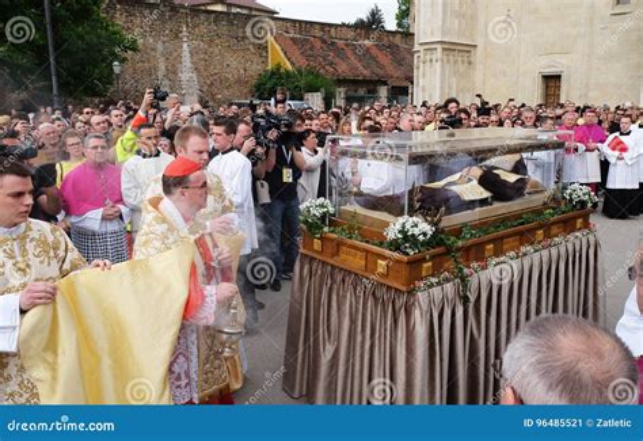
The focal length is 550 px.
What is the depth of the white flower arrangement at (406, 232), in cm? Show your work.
Edges: (383, 235), (435, 235)
True span ~ 31.8 cm
Apparent span = 435 - 383 = 52 px
Distance from the camera = focal length * true span / apparent span = 550 * 31.8 / 52 = 336.3 cm
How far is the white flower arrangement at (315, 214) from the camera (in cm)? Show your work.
Edges: (317, 198), (317, 237)
True span ~ 28.8 cm
Apparent span = 237 - 198 = 39 px
Distance from the camera = focal length * true span / apparent span = 550 * 28.8 / 39 = 406.2 cm
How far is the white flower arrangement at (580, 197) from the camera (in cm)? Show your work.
Edges: (562, 196), (597, 196)
True span ~ 30.3 cm
Apparent span = 597 - 562 = 35 px
Distance from the camera = focal length * true span / apparent span = 550 * 30.3 / 35 = 476.1 cm
